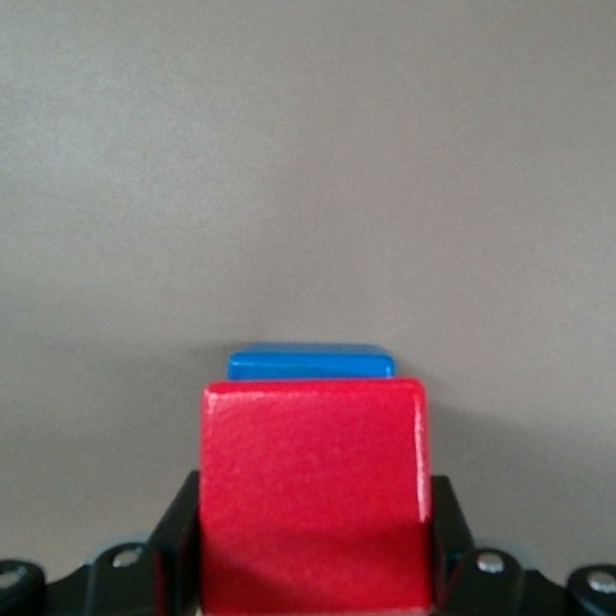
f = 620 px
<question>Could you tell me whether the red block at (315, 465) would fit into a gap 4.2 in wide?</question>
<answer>yes</answer>
